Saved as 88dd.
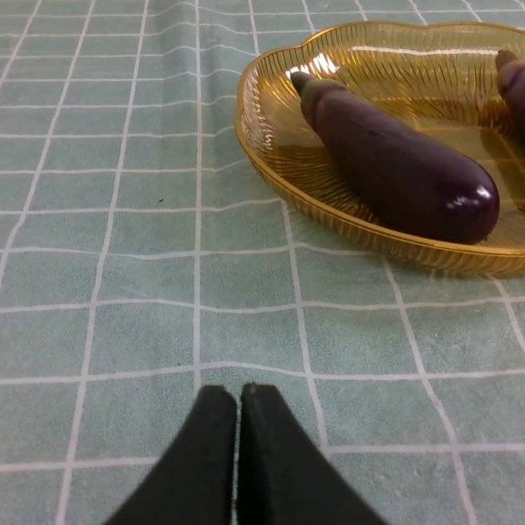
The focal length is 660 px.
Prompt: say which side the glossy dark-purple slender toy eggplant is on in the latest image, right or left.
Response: right

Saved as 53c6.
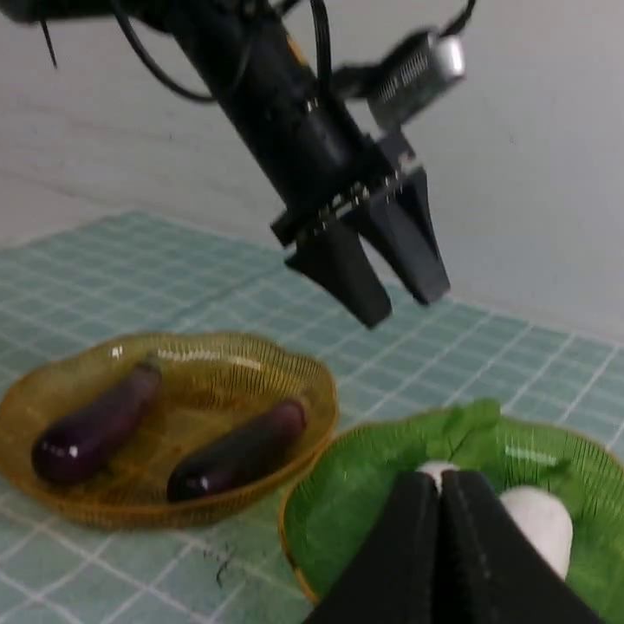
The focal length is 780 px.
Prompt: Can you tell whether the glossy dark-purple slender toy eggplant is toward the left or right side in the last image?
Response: left

